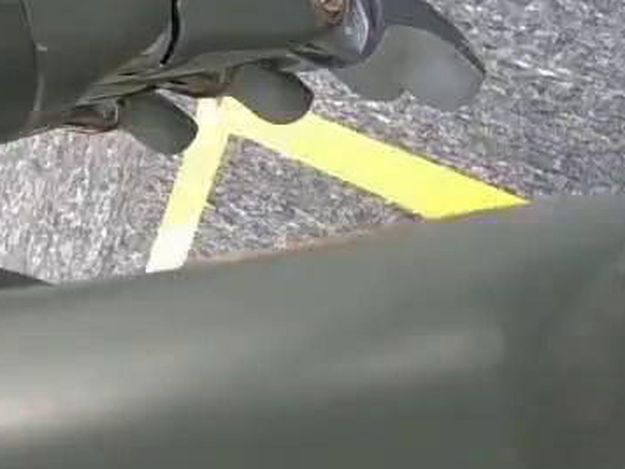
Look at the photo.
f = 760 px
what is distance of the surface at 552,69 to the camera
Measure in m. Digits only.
0.572

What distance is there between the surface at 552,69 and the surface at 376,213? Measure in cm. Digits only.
17.8

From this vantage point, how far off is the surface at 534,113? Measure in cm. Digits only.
57.9

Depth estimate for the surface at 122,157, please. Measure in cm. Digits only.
78.2

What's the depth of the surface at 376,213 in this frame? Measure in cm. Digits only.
65.0

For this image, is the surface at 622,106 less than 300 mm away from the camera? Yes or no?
no

